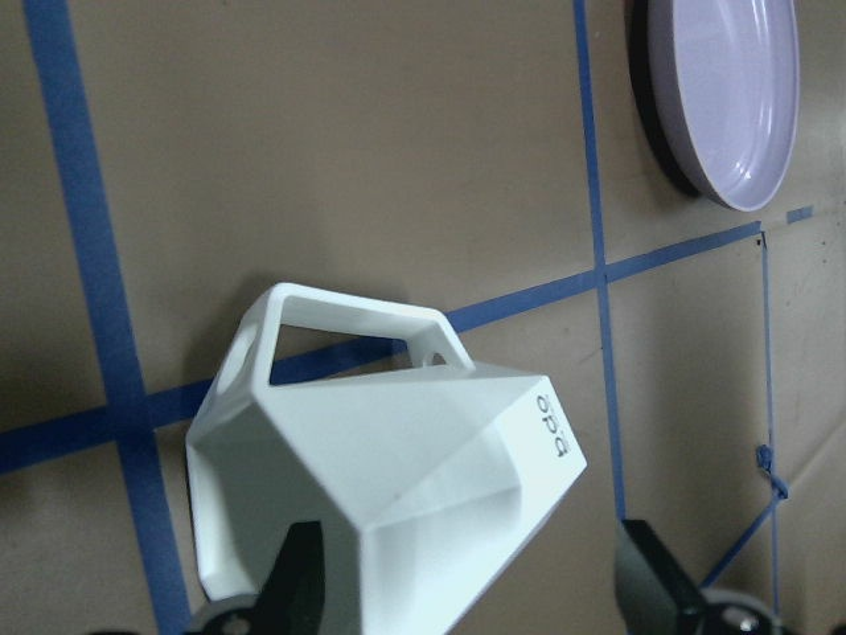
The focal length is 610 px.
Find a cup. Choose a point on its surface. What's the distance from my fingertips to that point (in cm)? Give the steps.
Where the fingertips would meet: at (473, 539), depth ~ 16.0 cm
Cup: at (384, 476), depth ~ 13.9 cm
Ahead = object depth - fingertip depth = 13.9 - 16.0 = -2.1 cm
Right of the fingertips ~ -2.2 cm
Down from the fingertips ~ -2.2 cm
Straight-line distance = sqrt(ahead**2 + right**2 + down**2) = sqrt((-2.1)**2 + (-2.2)**2 + (-2.2)**2) = 3.8 cm
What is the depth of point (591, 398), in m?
0.322
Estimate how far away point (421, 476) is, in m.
0.144
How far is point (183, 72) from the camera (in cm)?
17.1
